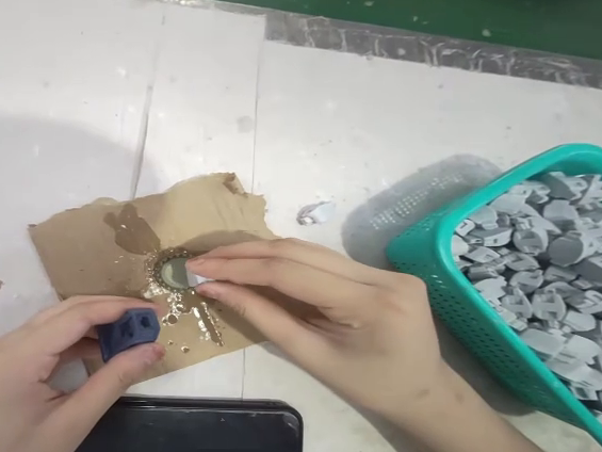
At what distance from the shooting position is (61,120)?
0.177m

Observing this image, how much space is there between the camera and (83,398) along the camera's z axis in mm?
117

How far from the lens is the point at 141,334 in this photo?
14.3 cm

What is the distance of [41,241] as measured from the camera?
6.22 inches

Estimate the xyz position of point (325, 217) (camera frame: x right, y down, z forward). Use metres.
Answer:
(0.014, -0.007, 0.258)

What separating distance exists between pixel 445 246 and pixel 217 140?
152mm

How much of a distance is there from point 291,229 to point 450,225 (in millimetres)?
78

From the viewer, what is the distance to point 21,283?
14.9cm

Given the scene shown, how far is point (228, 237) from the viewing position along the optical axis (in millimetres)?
222

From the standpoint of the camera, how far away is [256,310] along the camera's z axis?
0.171 metres

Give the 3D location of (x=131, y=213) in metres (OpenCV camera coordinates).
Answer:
(-0.095, -0.011, 0.189)

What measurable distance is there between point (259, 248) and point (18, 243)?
13.6cm

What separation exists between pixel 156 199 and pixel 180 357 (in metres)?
0.129

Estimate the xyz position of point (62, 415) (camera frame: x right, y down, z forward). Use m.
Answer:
(-0.087, 0.103, 0.108)

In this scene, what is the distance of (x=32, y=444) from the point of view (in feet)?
0.319

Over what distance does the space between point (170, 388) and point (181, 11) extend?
335mm

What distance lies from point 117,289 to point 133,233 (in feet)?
0.152

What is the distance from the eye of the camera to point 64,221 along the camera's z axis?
16.7 centimetres
